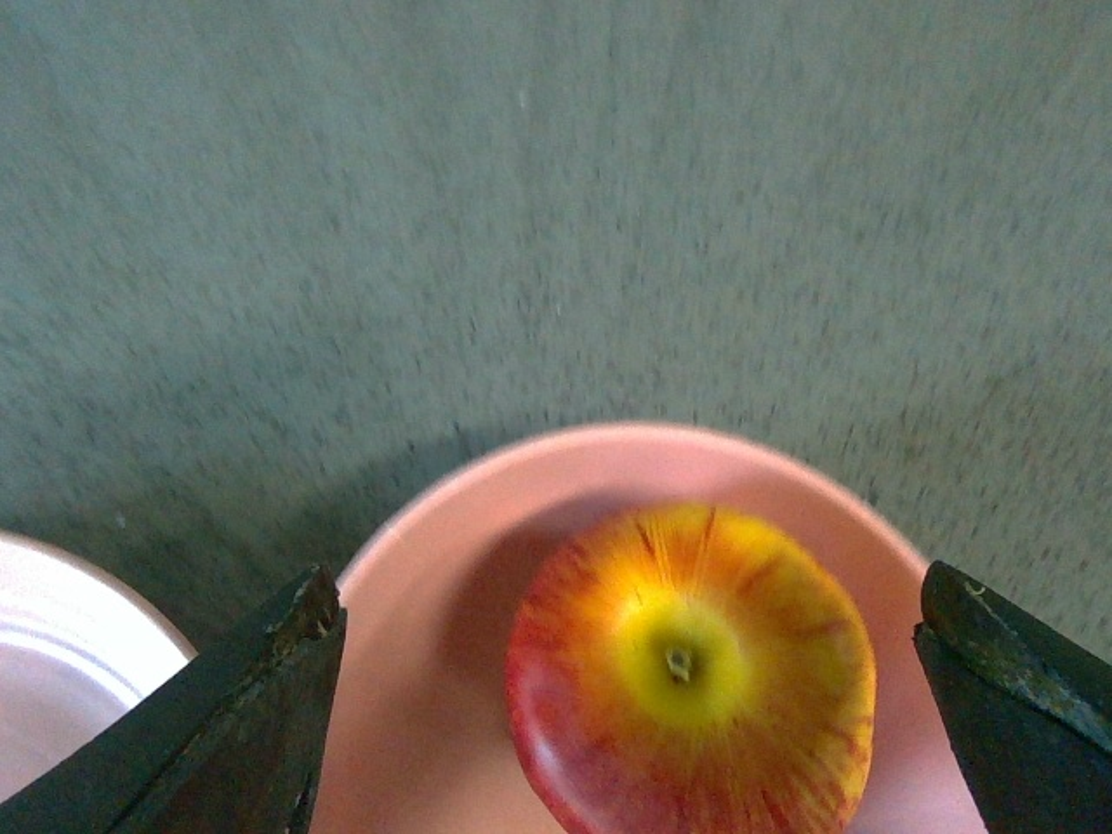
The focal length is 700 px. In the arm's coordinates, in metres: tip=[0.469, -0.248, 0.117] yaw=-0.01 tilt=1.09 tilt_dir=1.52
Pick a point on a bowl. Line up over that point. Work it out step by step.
Bowl: at (433, 610)
Where the gripper would land: (594, 618)
Gap right in the picture ≈ -0.030 m
Gap up in the picture ≈ 0.009 m
Picture right, in the arm's axes = (cos(yaw), sin(yaw)) = (cos(-0.01), sin(-0.01)) = (1.000, -0.010)
Picture up, in the arm's axes = (-sin(yaw), cos(yaw)) = (0.010, 1.000)
Move = gap right × picture right + gap up × picture up = -0.030 × (1.000, -0.010) + 0.009 × (0.010, 1.000) = (-0.030, 0.009) m
Target = tip + move = (0.469, -0.248) + (-0.030, 0.009) = (0.439, -0.239) m
Distance to move = √((-0.030)² + 0.009²) = 0.031 m
Lined up to begin with (within 0.02 m)? 0.031 ≥ 0.02, so no
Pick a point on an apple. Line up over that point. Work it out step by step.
Apple: at (692, 673)
Where the gripper would land: (594, 618)
Gap right in the picture ≈ 0.016 m
Gap up in the picture ≈ -0.009 m
Picture right, in the arm's axes = (cos(yaw), sin(yaw)) = (cos(-0.01), sin(-0.01)) = (1.000, -0.010)
Picture up, in the arm's axes = (-sin(yaw), cos(yaw)) = (0.010, 1.000)
Move = gap right × picture right + gap up × picture up = 0.016 × (1.000, -0.010) + (-0.009) × (0.010, 1.000) = (0.016, -0.009) m
Target = tip + move = (0.469, -0.248) + (0.016, -0.009) = (0.485, -0.257) m
Distance to move = √(0.016² + (-0.009)²) = 0.018 m
Lined up to begin with (within 0.02 m)? 0.018 < 0.02, so yes
